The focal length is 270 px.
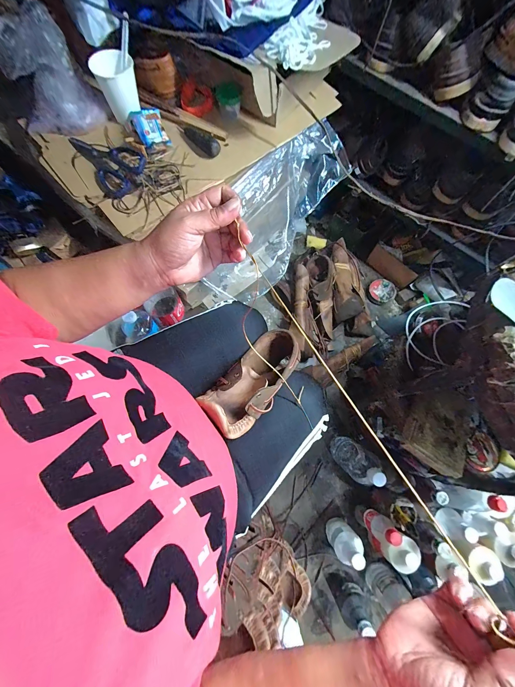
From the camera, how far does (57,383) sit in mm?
213

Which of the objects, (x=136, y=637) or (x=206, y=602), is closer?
(x=136, y=637)

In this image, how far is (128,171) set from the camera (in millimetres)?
496

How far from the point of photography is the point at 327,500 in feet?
2.57

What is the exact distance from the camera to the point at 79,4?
1.438 ft

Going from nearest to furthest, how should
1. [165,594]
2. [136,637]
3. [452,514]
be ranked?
[136,637] → [165,594] → [452,514]

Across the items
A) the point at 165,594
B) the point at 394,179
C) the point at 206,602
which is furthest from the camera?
the point at 394,179

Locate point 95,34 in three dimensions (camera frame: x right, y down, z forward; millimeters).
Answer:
(-304, -582, 515)

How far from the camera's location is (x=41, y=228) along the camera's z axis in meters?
0.56

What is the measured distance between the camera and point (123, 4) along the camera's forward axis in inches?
17.90

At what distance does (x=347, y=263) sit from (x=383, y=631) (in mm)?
888

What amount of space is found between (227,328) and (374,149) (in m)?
0.65

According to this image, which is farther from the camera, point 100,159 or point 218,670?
point 100,159

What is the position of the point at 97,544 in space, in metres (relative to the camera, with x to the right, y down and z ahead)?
(-0.104, 0.131, 0.178)

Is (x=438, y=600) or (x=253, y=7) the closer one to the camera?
(x=438, y=600)

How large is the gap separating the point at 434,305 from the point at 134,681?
735mm

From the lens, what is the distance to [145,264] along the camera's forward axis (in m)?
0.29

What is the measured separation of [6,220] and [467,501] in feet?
3.87

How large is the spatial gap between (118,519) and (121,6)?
749mm

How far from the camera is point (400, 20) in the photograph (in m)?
0.49

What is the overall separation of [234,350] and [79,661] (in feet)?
1.31

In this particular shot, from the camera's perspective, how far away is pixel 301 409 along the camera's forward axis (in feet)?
1.50

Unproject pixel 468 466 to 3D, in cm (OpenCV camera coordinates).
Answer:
(41.7, 24.4, 54.3)
